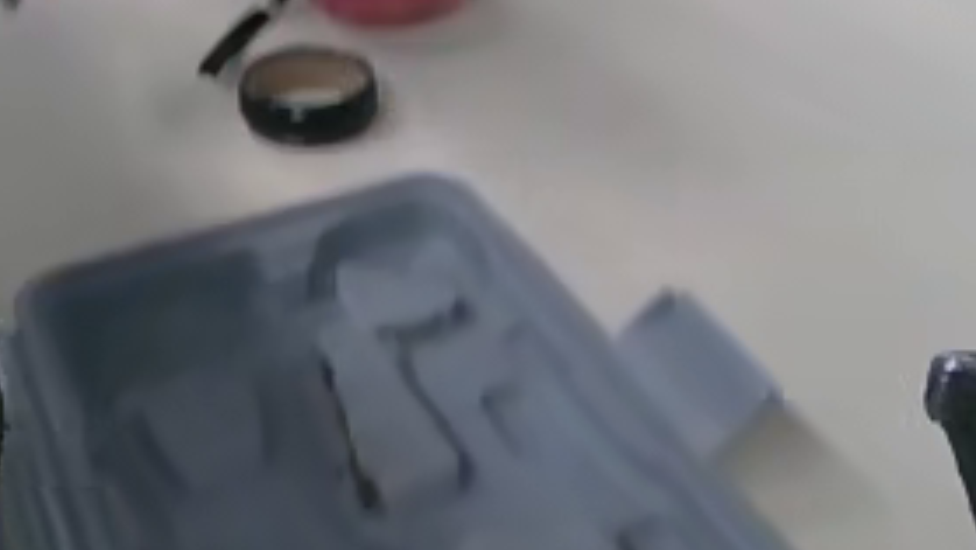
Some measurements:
Jaw opening for the tape roll? Tell me briefly.
Around 43 millimeters, I'd say.
At what distance from the camera does the tape roll appear? Tell me briefly.
Around 419 millimeters.
